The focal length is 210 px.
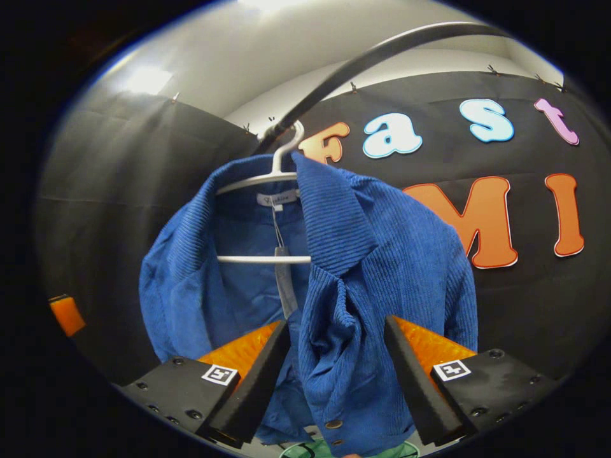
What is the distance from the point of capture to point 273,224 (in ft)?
0.851

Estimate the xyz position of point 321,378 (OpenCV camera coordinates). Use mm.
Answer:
(10, 181, 163)

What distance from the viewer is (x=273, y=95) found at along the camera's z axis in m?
1.550

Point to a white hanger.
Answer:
(270, 178)

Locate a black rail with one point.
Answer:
(362, 63)

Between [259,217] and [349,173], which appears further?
[259,217]

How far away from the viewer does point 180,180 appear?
0.773m

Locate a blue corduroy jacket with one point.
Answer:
(369,267)

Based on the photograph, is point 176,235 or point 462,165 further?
point 462,165

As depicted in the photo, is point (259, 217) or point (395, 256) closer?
point (395, 256)

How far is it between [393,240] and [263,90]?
2.229 meters

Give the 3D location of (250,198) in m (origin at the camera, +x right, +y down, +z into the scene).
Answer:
(-0.071, -0.044, 0.252)

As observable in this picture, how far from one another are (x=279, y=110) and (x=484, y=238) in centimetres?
164.5

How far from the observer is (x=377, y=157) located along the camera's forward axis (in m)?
0.740

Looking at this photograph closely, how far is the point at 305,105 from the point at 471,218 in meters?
0.607

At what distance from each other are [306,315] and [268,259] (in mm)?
78

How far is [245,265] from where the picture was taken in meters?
0.248

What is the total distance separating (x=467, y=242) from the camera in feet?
1.602

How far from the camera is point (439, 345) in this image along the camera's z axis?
8.2 centimetres

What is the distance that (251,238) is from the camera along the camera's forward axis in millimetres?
258
